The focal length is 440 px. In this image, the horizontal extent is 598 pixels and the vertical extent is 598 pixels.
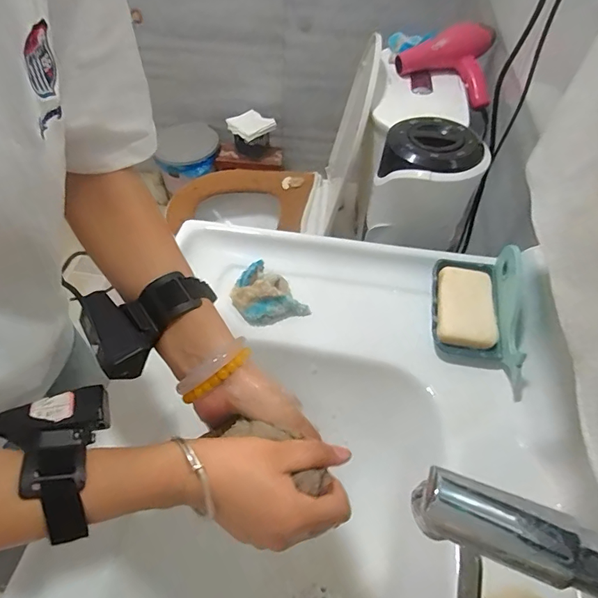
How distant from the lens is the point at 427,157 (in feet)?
1.868

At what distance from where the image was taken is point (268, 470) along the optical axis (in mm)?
294

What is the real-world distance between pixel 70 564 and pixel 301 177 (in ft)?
3.765

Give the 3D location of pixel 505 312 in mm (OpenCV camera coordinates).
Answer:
(228, 15, 510)

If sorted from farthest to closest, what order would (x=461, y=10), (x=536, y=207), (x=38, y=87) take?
(x=461, y=10), (x=536, y=207), (x=38, y=87)

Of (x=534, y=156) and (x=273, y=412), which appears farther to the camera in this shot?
(x=534, y=156)

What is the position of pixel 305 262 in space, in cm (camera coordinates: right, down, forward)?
(0.7, -4.9, 59.6)

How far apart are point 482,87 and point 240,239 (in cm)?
65.9

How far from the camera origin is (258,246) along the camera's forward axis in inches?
23.30

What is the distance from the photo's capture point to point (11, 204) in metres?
0.251

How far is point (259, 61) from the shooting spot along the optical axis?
159.8 centimetres

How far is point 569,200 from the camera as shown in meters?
0.355

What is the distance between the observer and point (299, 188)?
1314mm

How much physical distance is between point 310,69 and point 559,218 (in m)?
1.448

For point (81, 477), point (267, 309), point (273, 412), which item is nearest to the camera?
point (81, 477)

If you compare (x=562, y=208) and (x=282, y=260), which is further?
(x=282, y=260)

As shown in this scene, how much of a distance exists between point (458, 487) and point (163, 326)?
0.227 metres

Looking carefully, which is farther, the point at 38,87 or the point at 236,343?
the point at 236,343

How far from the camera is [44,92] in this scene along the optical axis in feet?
0.789

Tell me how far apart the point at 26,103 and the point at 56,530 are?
247 millimetres

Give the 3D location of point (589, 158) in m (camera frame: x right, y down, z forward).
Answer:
(0.210, -0.103, 0.337)

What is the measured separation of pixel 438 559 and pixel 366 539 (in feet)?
0.245

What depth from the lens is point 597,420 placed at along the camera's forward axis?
0.285m
